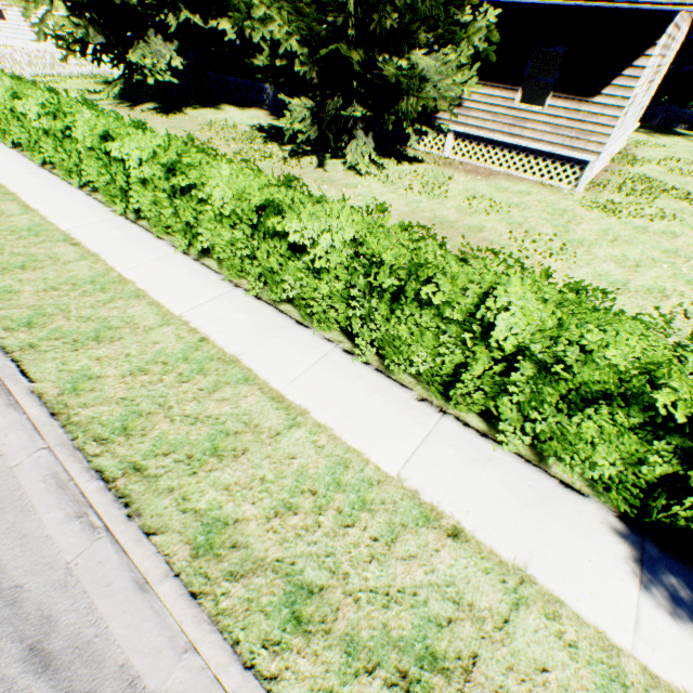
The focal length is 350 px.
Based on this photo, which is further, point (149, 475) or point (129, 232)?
point (129, 232)

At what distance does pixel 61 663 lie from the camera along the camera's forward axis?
2549 mm

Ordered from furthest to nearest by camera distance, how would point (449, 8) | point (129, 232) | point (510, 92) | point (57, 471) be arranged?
point (510, 92), point (449, 8), point (129, 232), point (57, 471)

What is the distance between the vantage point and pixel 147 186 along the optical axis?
6516 mm

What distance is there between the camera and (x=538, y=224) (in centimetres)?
938

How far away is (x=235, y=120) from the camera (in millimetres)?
15766

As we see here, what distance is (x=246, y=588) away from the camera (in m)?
2.87

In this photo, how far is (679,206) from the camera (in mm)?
11430

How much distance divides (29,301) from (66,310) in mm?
657

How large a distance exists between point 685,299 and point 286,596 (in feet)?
29.6

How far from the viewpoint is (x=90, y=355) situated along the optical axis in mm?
4609

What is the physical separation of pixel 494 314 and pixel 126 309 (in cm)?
525

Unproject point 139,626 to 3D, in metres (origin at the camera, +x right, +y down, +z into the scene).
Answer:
(-1.64, 2.21, 2.73)

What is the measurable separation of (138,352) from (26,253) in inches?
149

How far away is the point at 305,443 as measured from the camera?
3893 millimetres

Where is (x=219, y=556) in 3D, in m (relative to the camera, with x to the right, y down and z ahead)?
(-1.11, 1.83, 3.03)

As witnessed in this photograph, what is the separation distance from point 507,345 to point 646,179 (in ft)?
51.6

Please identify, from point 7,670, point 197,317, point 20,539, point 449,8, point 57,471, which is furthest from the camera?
point 449,8

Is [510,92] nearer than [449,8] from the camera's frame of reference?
No

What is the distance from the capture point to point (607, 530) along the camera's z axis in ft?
11.3

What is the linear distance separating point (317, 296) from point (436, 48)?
1002 centimetres

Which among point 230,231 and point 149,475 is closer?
point 149,475

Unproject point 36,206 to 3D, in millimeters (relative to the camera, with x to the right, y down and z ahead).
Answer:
(-6928, -3132, 7738)
